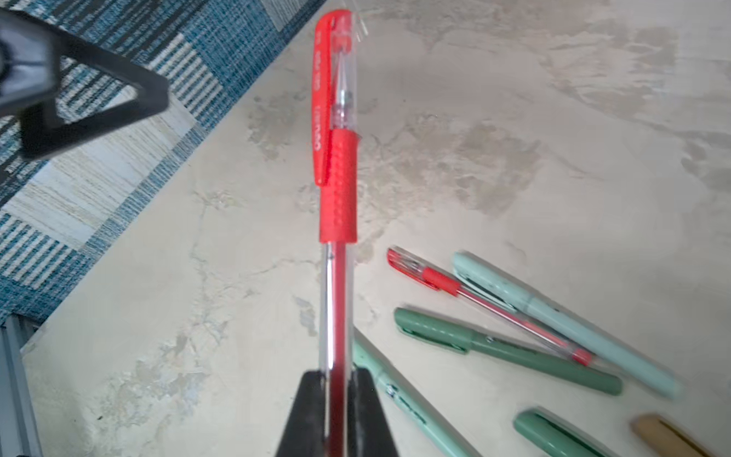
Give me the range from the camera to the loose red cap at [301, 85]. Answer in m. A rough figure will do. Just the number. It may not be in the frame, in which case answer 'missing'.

missing

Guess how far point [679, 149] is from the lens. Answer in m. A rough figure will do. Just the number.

0.28

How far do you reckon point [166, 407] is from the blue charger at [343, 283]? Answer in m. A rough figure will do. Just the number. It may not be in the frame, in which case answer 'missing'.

missing

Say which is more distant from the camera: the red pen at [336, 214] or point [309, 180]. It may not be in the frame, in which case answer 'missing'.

point [309, 180]

